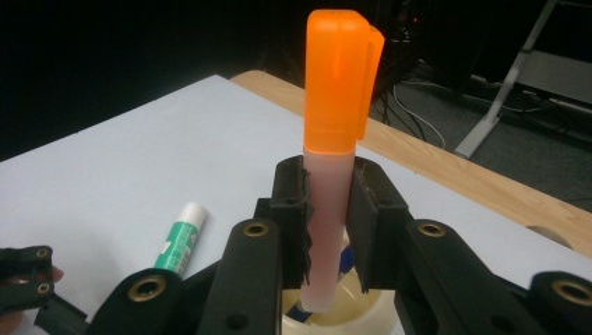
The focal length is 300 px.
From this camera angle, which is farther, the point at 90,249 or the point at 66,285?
the point at 90,249

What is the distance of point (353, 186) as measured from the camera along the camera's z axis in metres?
0.093

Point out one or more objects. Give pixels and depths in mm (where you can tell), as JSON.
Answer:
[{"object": "cream ribbed cup", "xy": [362, 311]}, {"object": "orange-capped highlighter", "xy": [339, 91], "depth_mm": 79}]

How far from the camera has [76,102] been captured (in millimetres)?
925

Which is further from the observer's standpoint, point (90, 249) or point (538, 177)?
point (538, 177)

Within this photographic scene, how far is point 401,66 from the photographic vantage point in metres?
1.808

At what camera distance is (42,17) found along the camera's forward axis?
79.2 centimetres

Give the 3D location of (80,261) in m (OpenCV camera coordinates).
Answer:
(-0.202, 0.089, 0.283)

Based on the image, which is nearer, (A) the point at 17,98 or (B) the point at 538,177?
(A) the point at 17,98

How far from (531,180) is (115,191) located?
1507 mm

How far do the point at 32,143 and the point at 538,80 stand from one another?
192.4 centimetres

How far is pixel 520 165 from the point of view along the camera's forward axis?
133.6 cm

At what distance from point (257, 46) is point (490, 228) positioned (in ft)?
4.539

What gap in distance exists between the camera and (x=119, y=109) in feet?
3.416

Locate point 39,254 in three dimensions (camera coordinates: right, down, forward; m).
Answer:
(-0.156, 0.053, 0.183)

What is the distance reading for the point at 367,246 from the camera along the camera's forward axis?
7.7cm

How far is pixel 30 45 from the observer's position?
79.2cm

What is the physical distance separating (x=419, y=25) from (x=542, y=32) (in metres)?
0.667
